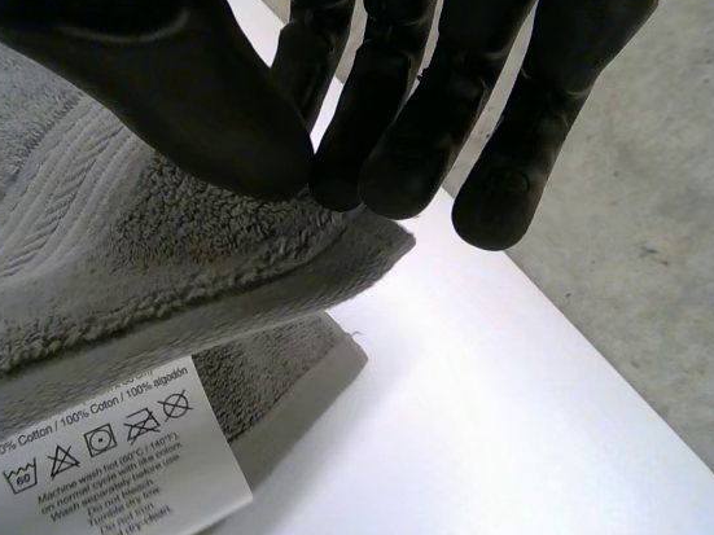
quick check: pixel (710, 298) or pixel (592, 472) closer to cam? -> Pixel (592, 472).
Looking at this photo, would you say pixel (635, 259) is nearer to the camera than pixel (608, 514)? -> No.
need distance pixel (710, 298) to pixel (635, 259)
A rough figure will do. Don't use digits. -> Seven centimetres.
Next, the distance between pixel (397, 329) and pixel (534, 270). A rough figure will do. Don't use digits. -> Thirty centimetres.
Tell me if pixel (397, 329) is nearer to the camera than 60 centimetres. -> Yes.
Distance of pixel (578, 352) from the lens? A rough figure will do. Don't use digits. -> Fifty-two centimetres.
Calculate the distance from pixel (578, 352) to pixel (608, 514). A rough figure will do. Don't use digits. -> Eighteen centimetres.
